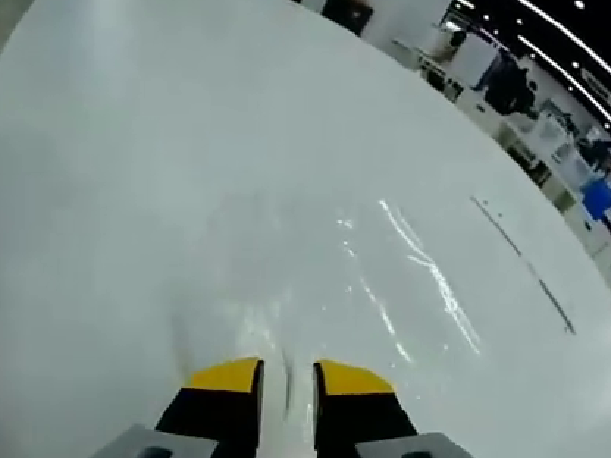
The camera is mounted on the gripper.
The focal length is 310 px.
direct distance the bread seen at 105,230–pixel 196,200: Not in this picture.
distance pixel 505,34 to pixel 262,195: 562.2 centimetres.
